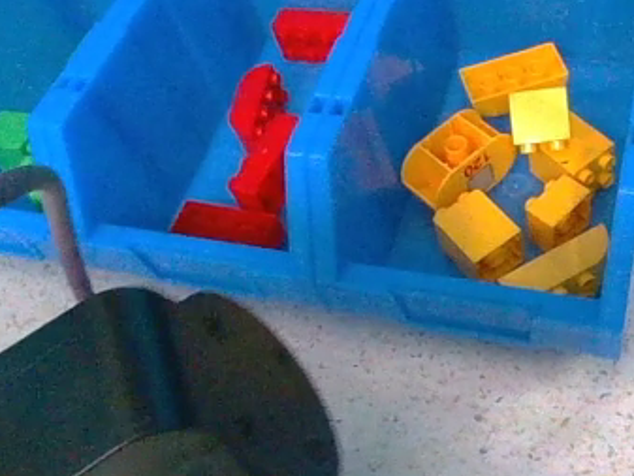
### At what distance from the camera does the point at column 149, row 79 appear? A rough figure will do. Say it as you would aloud.
four hundred sixty-six millimetres

### Distance, the point at column 149, row 79 to the point at column 471, row 76? A rough figure will do. Say it as you would aloud.
one hundred ninety-eight millimetres

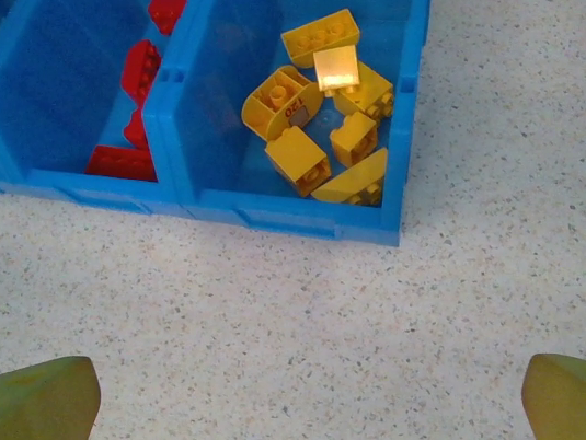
### At what distance from the camera does the point at column 209, row 336 appear? A rough figure will do. Say it as you would aloud.
three hundred twenty-two millimetres

### Distance, the point at column 275, row 170 to the point at column 42, row 290? A rough figure will do. Say it as you would aloud.
two hundred twenty-four millimetres

